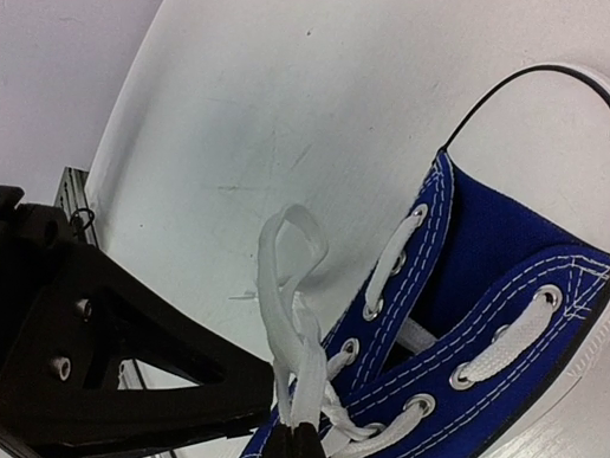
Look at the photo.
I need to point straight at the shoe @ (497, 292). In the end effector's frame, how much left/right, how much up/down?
5.5 centimetres to the right, 2.5 centimetres up
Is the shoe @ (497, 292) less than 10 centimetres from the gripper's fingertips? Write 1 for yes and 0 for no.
1
